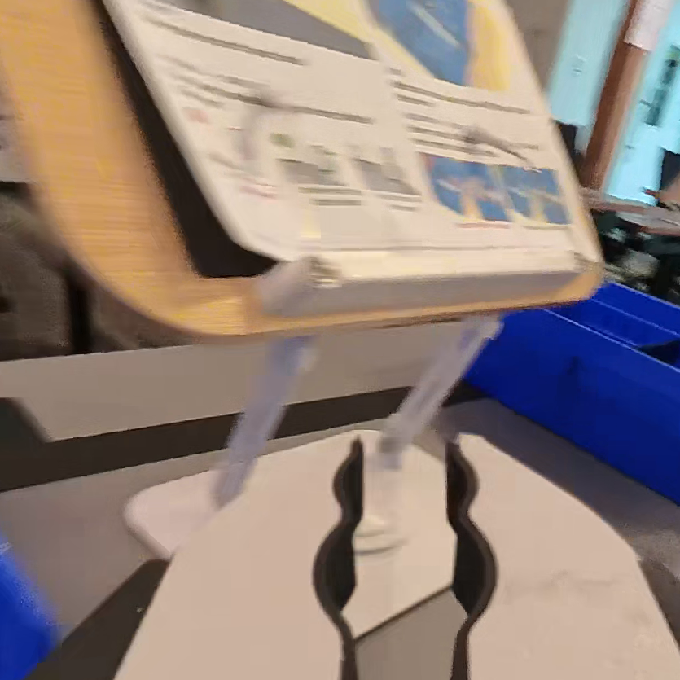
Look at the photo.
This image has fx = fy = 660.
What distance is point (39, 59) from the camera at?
25.1 centimeters
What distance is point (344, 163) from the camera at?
32.0 centimeters
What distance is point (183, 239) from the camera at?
25.2 centimeters
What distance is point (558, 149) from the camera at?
44.9 centimeters
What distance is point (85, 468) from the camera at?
42.6 centimeters
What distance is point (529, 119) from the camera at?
44.0 centimeters
